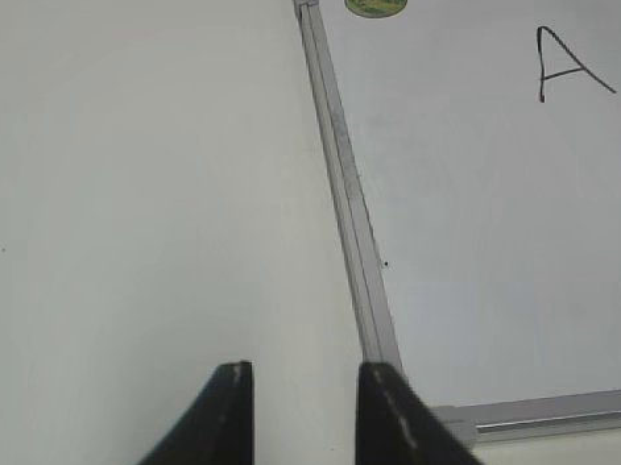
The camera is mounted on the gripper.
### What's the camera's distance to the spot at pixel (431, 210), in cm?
About 41.8 cm

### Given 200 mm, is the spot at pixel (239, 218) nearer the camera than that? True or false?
False

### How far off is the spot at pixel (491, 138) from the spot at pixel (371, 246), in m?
About 0.127 m

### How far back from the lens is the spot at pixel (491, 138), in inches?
About 17.9 in

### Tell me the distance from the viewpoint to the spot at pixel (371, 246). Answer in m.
About 0.399 m

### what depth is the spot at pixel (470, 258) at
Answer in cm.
About 39.6 cm

